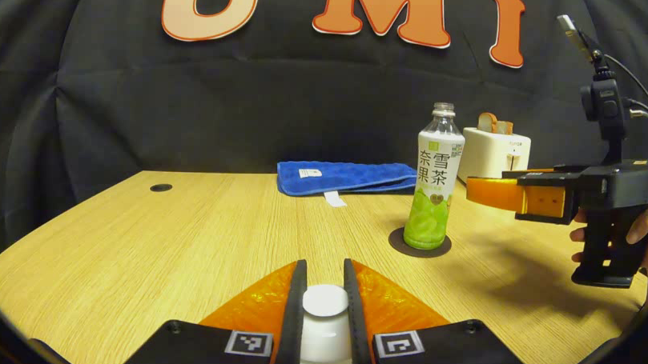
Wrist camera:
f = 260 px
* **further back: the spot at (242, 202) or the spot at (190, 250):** The spot at (242, 202)
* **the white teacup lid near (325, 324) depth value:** 97 millimetres
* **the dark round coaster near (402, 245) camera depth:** 355 millimetres
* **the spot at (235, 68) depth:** 554 millimetres
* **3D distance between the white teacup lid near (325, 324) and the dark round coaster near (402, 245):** 284 millimetres
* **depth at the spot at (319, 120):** 622 millimetres
